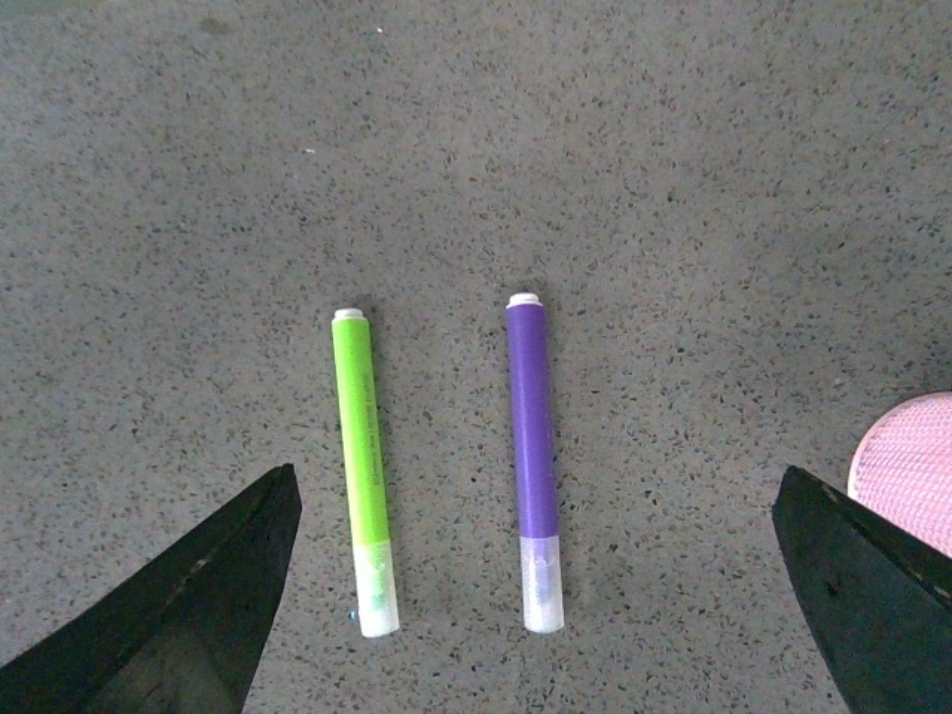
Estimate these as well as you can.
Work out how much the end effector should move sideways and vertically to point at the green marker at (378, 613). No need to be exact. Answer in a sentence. Aiming the tool tip at the green marker without moving forward requires 5 centimetres to the left and 13 centimetres down.
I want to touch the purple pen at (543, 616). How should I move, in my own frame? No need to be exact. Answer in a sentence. Your fingertips get to the purple pen if you move the hand 2 centimetres to the right, 13 centimetres down and 7 centimetres forward.
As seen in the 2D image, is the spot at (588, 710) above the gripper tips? No.
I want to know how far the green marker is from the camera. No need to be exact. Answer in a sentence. The estimated depth of the green marker from the camera is 23 centimetres.
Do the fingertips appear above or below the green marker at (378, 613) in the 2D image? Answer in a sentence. The fingertips appear above the green marker at (378, 613) in the 2D image.
